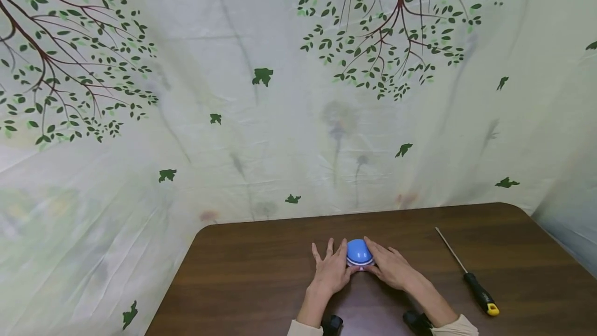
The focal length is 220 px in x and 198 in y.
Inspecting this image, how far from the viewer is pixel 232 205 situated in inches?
27.46

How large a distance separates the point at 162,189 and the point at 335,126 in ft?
1.63

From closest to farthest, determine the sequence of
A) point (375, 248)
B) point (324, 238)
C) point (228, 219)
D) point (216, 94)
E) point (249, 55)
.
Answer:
point (249, 55) < point (216, 94) < point (375, 248) < point (324, 238) < point (228, 219)

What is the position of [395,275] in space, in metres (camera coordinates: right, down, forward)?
(0.179, 0.243, 0.454)

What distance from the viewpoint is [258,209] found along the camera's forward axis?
0.72 m

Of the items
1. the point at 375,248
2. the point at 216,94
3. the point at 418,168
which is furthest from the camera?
the point at 418,168

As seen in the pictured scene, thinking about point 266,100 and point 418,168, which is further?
point 418,168

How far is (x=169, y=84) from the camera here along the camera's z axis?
0.46 meters

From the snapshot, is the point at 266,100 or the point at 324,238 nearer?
the point at 266,100

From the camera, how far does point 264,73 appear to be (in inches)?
17.37

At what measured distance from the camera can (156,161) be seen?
1.877ft

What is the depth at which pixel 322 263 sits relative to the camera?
530 mm

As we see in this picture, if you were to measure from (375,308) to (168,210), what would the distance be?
1.949 feet

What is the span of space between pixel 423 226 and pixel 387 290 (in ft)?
0.78

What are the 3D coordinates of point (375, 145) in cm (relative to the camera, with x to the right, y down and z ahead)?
(16.5, -6.1, 54.1)

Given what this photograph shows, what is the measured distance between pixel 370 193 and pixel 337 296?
30.8 centimetres

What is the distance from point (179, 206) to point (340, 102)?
22.24 inches

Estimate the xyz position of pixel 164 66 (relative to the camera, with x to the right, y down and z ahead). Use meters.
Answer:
(-0.277, -0.220, 0.435)

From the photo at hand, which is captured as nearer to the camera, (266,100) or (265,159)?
(266,100)

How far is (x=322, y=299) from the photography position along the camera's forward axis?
0.43m

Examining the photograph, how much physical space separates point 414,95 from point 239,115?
0.38m

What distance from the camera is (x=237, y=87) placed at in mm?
458

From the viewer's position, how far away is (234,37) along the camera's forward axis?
400 millimetres
